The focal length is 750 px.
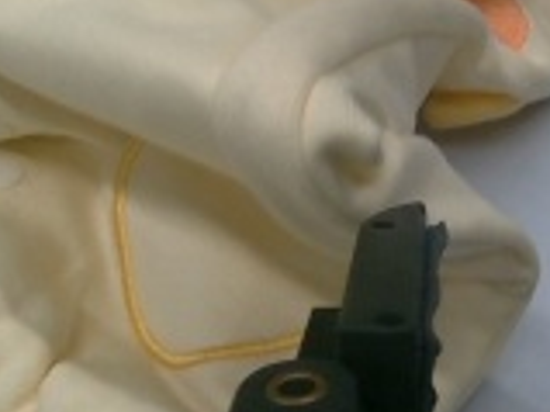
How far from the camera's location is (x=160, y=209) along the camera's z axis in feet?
0.564

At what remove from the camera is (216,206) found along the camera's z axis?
0.545ft

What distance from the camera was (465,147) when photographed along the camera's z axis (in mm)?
195

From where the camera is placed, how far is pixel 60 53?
142 millimetres

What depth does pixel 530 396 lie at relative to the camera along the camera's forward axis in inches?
5.71

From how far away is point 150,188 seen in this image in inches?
6.79

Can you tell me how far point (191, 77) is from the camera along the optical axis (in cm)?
12.9
